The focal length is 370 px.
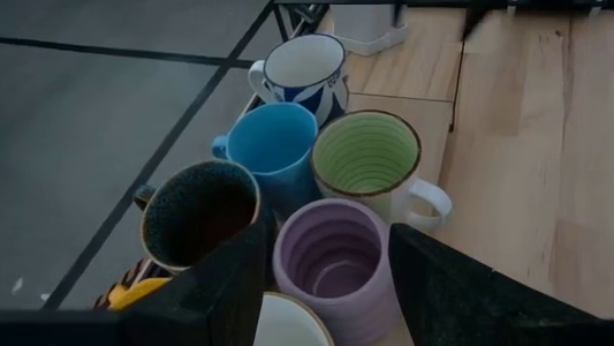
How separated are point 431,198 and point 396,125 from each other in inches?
2.66

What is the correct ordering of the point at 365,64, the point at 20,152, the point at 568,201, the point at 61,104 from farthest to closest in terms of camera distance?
the point at 61,104 > the point at 20,152 > the point at 365,64 > the point at 568,201

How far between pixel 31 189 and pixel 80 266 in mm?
676

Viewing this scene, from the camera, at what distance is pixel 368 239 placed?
10.91 inches

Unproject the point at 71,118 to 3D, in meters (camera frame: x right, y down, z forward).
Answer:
(-1.440, -0.336, 2.243)

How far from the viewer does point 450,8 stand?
0.64 meters

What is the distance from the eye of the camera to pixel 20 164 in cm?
207.4

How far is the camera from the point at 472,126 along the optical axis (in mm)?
481

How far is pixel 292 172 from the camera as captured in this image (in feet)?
1.04

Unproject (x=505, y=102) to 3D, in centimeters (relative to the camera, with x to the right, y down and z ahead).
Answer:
(26.0, -9.3, 49.3)

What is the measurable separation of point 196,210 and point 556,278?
34.2 centimetres

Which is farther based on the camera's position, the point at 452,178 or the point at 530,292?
the point at 452,178

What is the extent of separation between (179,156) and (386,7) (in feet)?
4.99

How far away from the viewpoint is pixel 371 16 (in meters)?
0.56

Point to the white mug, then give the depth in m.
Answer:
(292, 343), 0.216 m

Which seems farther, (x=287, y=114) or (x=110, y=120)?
(x=110, y=120)

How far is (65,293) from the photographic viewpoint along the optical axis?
59.42 inches

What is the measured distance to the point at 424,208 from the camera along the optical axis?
0.35 meters
